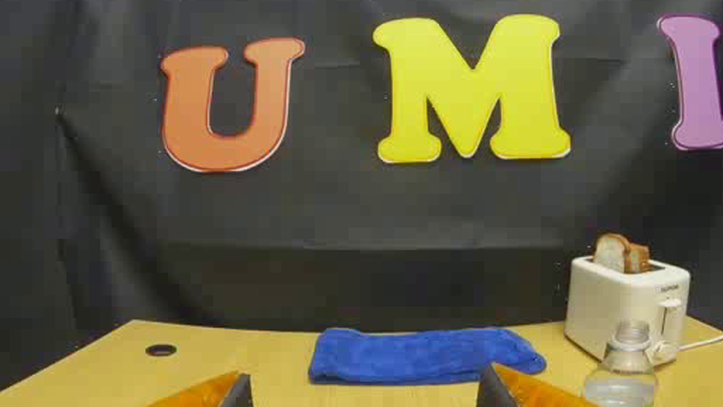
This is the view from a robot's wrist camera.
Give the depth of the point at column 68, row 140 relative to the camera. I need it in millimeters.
About 851 millimeters from the camera.
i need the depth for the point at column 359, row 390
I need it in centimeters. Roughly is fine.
Around 55 centimeters.
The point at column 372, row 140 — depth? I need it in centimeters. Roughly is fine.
78 centimeters from the camera.
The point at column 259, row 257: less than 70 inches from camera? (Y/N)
Y.
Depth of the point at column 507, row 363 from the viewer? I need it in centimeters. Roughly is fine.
Approximately 56 centimeters.
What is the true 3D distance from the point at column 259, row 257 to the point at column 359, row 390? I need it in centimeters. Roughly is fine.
My estimate is 34 centimeters.
